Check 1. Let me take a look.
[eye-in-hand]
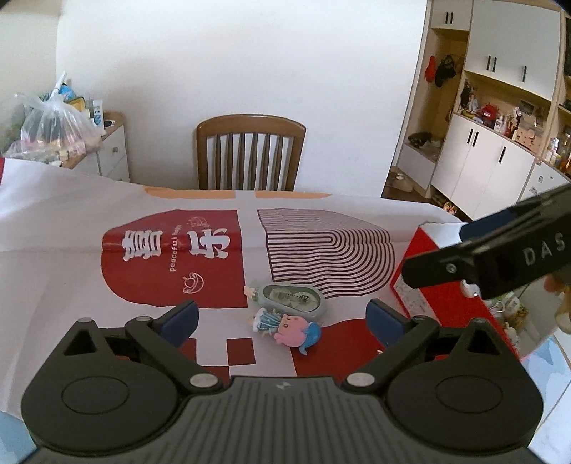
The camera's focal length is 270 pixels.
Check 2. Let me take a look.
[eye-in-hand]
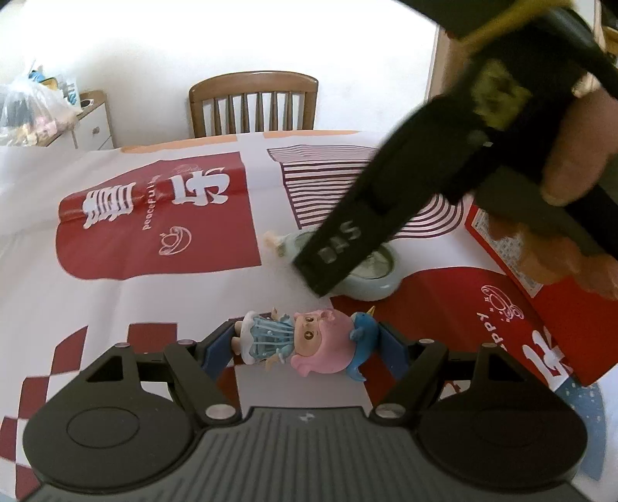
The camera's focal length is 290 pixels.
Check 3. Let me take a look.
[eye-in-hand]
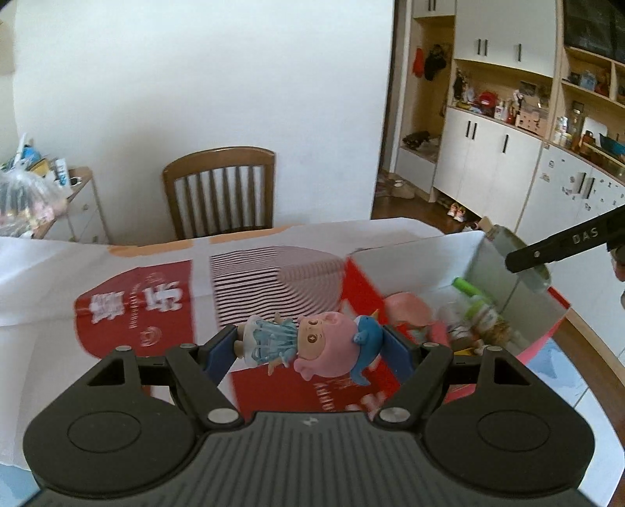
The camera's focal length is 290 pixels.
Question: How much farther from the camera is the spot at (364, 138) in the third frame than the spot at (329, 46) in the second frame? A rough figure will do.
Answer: 0.40 metres.

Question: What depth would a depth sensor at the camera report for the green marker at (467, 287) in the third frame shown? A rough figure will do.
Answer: 0.46 metres.

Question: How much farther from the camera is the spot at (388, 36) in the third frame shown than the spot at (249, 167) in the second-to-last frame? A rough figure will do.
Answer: 0.69 metres.

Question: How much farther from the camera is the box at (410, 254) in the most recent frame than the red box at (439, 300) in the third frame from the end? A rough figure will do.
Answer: 0.14 metres.

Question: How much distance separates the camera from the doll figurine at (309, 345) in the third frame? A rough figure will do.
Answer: 0.13 metres.

